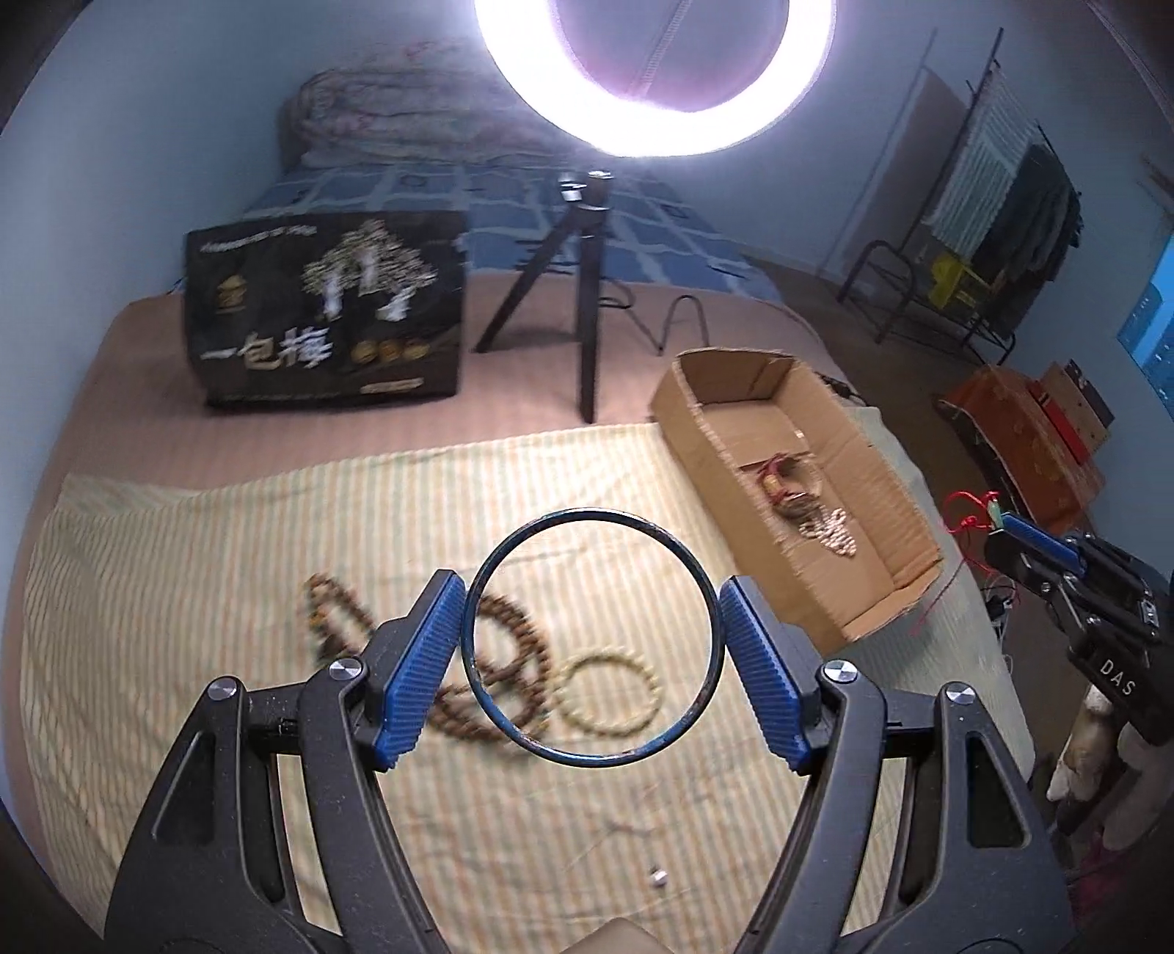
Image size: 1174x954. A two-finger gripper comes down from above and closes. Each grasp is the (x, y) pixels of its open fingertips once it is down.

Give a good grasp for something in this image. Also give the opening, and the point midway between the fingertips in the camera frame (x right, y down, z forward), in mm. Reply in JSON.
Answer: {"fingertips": [[297, 574], [362, 605]], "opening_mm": 49, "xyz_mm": [-154, 75, 230]}

